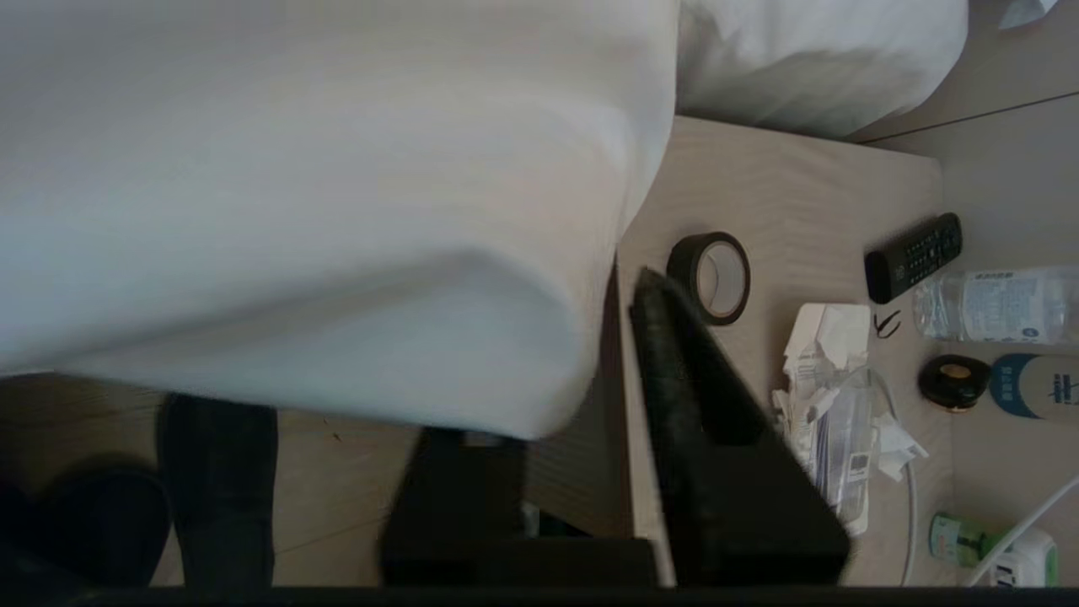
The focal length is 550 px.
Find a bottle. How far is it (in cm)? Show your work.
Position in the image: (1009, 306)
Edge pixels: (996, 271), (996, 341)
Size in pixels = 341 − 271 = 70 px
Physical size ≈ 6.3 cm
Distance = focal length × physical size ÷ size in pixels = 550 × 6.3 ÷ 70 = 49.5 cm
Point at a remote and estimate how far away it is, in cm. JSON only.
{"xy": [927, 247], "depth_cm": 50.1}
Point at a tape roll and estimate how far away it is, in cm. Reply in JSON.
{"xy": [705, 262], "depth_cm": 31.1}
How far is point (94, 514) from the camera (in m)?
0.53
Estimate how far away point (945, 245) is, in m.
0.52
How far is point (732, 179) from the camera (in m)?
0.34
